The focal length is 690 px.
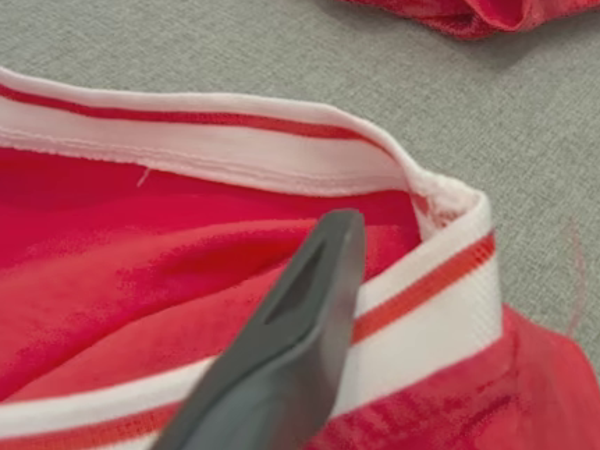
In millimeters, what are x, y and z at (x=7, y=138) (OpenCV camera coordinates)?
(-67, -21, 178)

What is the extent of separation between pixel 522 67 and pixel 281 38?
0.297 feet

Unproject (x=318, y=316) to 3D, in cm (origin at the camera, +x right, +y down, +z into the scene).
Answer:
(0.2, 1.1, 8.3)

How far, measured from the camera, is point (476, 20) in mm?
240

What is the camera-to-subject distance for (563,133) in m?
0.227

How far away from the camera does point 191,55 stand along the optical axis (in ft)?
0.788

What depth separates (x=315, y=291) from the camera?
3.45 inches

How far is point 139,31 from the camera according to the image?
0.248m

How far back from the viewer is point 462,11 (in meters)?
0.246

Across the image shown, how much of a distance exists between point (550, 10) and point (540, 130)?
0.052m

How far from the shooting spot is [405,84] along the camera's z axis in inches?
9.32

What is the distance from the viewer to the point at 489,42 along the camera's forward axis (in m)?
0.256

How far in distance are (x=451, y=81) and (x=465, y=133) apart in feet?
0.088

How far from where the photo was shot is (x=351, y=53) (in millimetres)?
245

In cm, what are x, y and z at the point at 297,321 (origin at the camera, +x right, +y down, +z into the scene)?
(0.0, 1.1, 8.3)
